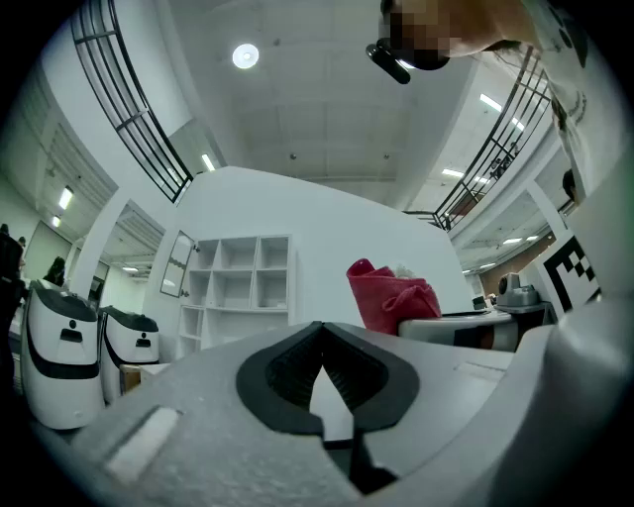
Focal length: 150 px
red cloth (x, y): (x=387, y=294)
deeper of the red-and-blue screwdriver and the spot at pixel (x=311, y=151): Not in the image.
